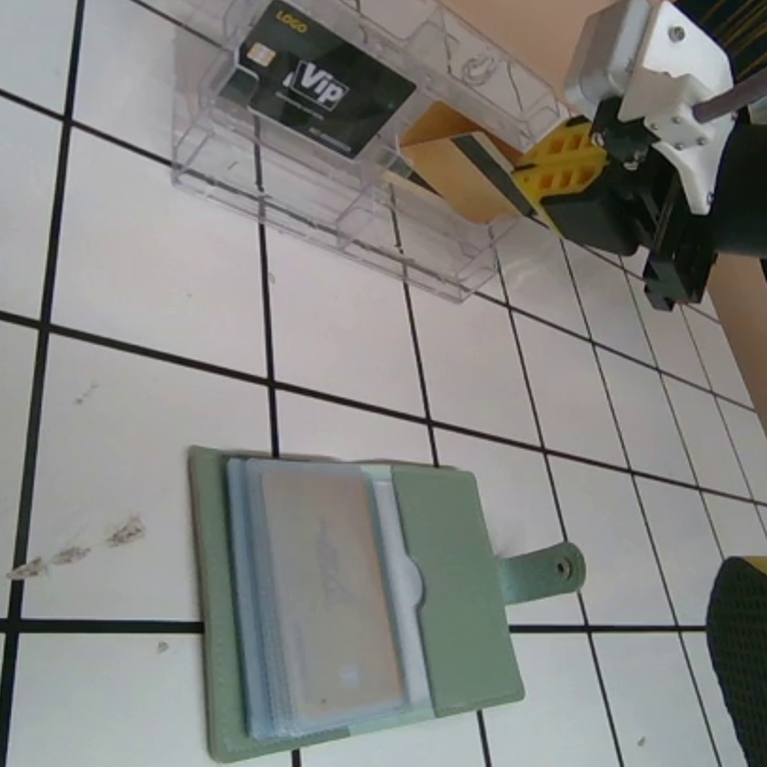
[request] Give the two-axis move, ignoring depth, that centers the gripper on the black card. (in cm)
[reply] left: 1.3 cm, up: 1.1 cm
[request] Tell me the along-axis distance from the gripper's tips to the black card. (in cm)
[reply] 30.9 cm
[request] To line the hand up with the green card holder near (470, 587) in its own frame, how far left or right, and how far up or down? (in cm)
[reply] right: 5.7 cm, down: 18.6 cm
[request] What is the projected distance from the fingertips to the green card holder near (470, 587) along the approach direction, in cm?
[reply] 17.9 cm
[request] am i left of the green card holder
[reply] yes
